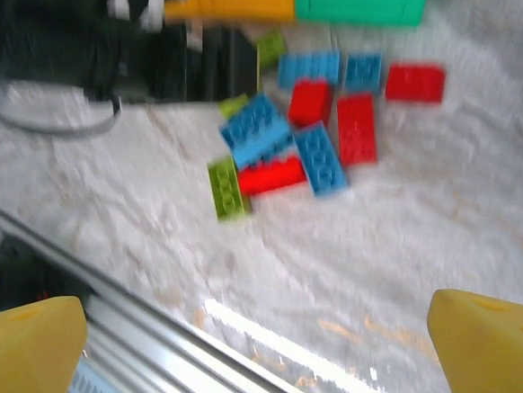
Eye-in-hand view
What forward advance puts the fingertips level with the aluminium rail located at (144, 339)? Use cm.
20.6 cm.
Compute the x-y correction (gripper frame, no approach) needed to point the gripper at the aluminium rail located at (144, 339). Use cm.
Left by 12.2 cm, down by 25.8 cm.
